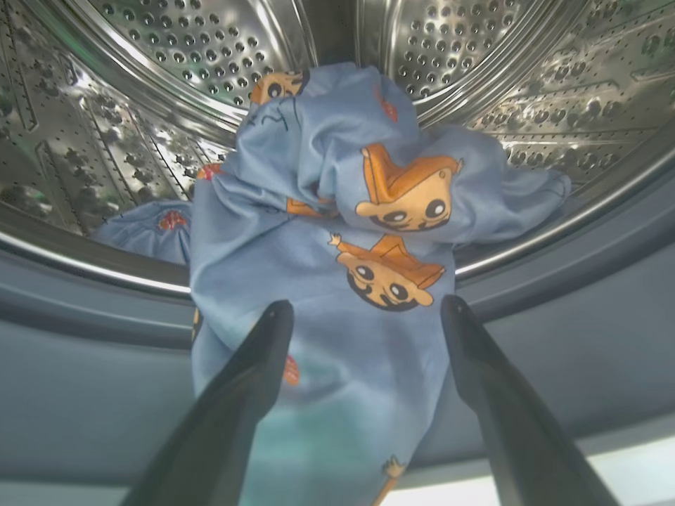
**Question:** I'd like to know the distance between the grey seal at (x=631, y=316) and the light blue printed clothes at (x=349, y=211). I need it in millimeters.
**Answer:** 107 mm

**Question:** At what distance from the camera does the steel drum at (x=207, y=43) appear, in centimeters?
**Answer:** 35.4 cm

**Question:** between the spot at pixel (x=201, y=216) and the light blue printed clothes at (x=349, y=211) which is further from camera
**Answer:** the spot at pixel (x=201, y=216)

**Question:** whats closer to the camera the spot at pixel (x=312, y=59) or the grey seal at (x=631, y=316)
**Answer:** the grey seal at (x=631, y=316)

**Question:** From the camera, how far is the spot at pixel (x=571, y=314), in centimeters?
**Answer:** 11.7 cm

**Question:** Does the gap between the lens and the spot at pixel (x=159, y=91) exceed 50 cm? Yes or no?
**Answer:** no

